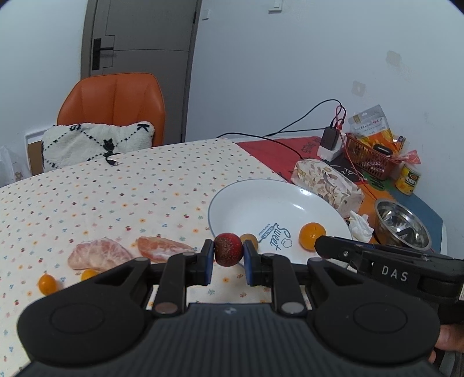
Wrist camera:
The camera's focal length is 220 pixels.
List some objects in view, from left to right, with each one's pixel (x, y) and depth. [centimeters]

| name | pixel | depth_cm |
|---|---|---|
| orange fruit | [88, 273] | 18.4 |
| peeled pomelo segment | [103, 255] | 21.4 |
| orange leather chair | [127, 99] | 74.8 |
| peeled pomelo segment | [157, 249] | 23.3 |
| brown round fruit | [251, 237] | 26.1 |
| white plate | [275, 212] | 34.2 |
| orange fruit | [309, 233] | 27.4 |
| black power adapter | [329, 139] | 59.1 |
| red plastic basket | [376, 164] | 57.0 |
| stainless steel bowl | [395, 224] | 34.3 |
| yellow tin can | [408, 178] | 51.4 |

